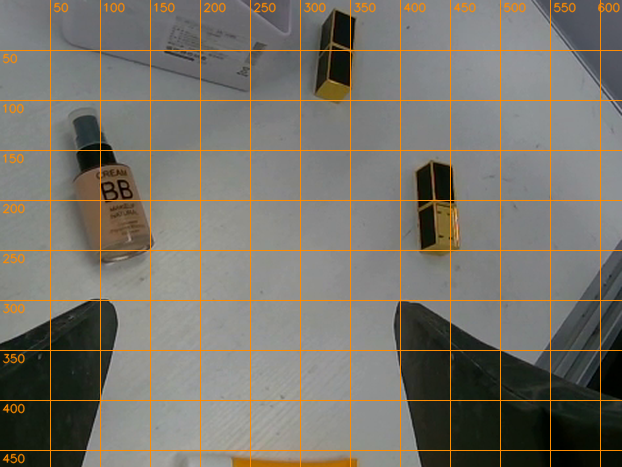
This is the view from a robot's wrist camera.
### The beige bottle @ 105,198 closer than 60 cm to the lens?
yep

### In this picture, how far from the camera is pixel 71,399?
11.5 cm

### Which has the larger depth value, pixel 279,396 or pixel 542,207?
pixel 542,207

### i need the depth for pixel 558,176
53.2 cm

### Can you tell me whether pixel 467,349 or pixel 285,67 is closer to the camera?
pixel 467,349

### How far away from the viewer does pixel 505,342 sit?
43.8 cm

